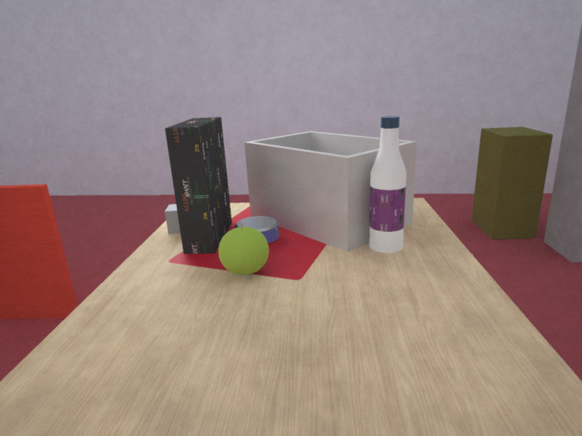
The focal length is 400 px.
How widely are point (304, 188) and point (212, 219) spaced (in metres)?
0.18

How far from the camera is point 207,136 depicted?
0.71 meters

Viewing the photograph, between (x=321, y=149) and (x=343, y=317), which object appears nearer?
(x=343, y=317)

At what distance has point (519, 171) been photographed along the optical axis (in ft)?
7.70

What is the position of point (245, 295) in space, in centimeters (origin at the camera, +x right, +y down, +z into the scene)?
(-6.7, 11.4, 59.6)

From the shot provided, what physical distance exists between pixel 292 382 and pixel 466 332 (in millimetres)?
223

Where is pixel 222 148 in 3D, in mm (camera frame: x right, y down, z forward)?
(-140, -142, 824)

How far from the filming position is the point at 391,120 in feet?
2.14

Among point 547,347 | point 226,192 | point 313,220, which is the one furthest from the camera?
point 226,192

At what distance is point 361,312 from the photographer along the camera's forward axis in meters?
0.54

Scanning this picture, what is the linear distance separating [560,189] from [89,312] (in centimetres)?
245.7

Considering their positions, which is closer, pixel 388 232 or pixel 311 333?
pixel 311 333

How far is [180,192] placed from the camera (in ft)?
2.32

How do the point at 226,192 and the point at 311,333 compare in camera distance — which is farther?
the point at 226,192

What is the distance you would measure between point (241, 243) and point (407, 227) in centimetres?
37.1

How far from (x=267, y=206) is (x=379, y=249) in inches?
10.87

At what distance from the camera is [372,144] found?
85.5 cm

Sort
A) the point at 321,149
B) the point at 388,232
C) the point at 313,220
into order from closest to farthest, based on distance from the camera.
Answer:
the point at 388,232 < the point at 313,220 < the point at 321,149

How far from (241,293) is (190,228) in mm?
192

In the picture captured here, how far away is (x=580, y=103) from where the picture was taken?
2050mm

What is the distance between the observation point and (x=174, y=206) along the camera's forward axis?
0.87 m

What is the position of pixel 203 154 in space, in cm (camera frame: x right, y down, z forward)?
(-14.8, -10.8, 68.3)

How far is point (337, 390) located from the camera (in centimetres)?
40.9
